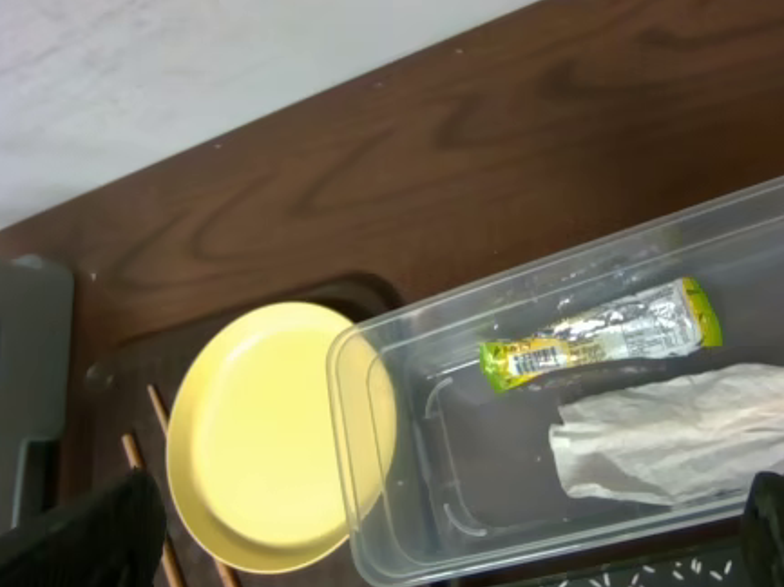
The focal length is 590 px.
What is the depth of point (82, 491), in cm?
47.6
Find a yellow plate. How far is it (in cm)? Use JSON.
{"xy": [263, 435], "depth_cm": 43.5}
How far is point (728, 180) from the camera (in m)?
0.376
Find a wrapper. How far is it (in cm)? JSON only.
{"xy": [598, 337], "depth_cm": 33.7}
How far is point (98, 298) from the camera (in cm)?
53.6
